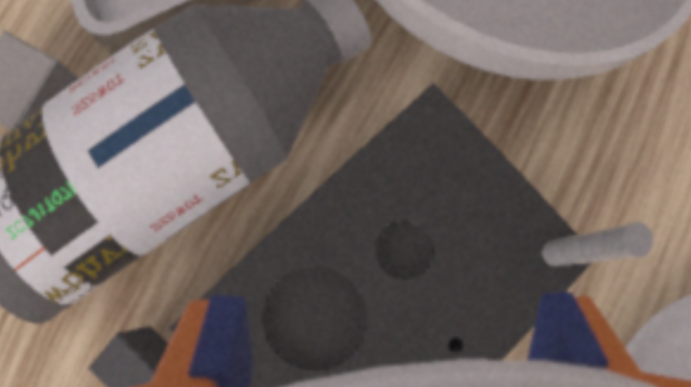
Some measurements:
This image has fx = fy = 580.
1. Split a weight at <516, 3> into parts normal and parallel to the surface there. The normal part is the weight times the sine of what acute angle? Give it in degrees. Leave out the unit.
90
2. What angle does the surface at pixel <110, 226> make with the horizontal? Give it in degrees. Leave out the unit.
50
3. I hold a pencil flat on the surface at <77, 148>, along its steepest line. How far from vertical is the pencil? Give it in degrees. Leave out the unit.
89
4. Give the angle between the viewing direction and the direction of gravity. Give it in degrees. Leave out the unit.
9
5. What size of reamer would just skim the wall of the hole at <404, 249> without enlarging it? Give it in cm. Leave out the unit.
2.1
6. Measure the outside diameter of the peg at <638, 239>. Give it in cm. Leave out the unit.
1.0
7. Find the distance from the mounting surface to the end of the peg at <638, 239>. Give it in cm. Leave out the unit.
6.4
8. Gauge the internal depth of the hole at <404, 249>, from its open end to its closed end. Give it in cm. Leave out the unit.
0.4
